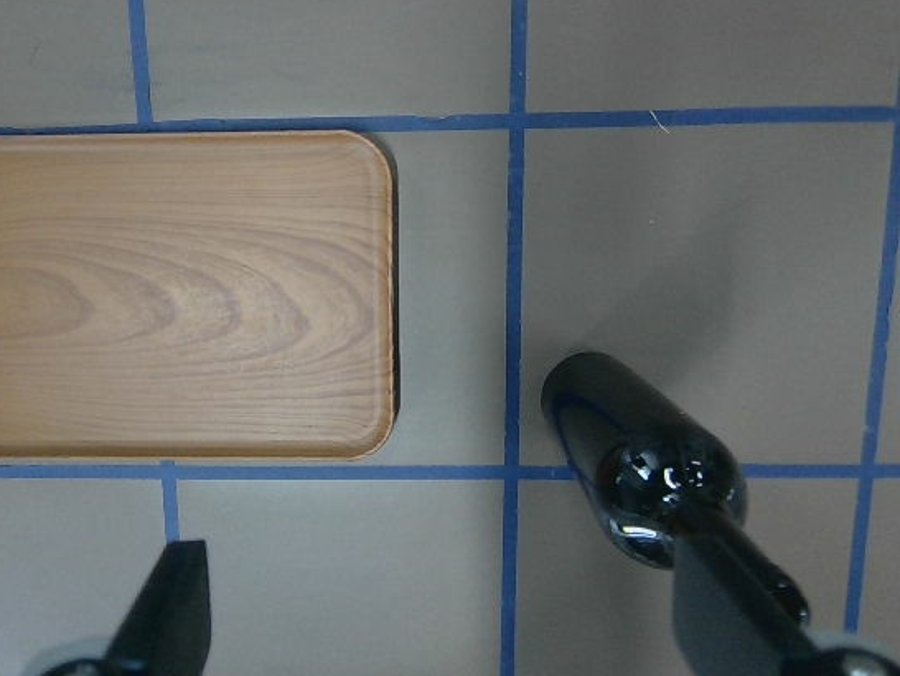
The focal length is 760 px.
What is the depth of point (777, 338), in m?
0.510
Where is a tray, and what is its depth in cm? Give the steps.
Pixel: (159, 295)
Opposite edges: (160, 136), (164, 455)
Apparent size = √((164 - 160)² + (455 - 136)²) = 319 px
Physical size ≈ 22.2 cm
Depth = focal length · physical size / apparent size = 760 · 22.2 / 319 = 52.9 cm
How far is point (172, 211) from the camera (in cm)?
51.1
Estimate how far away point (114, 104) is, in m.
0.502
